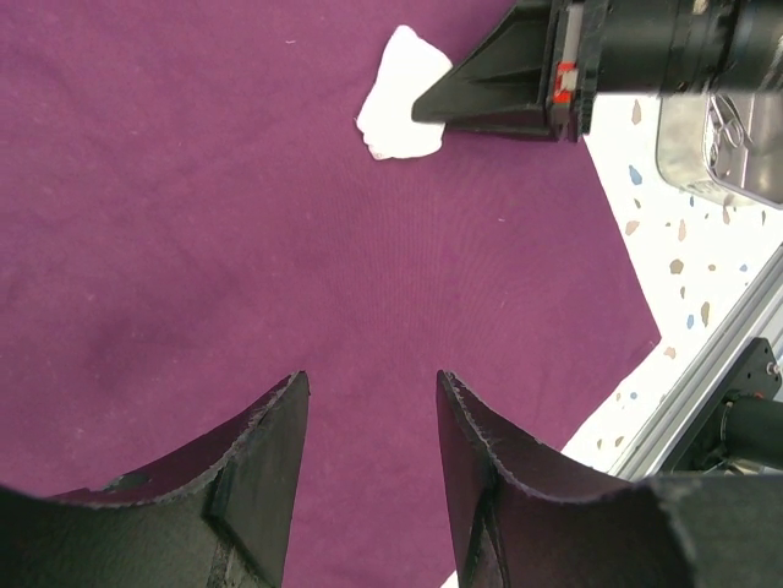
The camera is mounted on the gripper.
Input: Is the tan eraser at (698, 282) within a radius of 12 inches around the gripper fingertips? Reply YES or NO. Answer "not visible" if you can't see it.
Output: not visible
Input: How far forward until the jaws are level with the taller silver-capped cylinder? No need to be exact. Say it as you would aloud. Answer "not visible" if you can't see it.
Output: not visible
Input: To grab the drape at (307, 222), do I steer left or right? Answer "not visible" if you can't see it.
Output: left
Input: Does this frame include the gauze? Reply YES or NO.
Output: YES
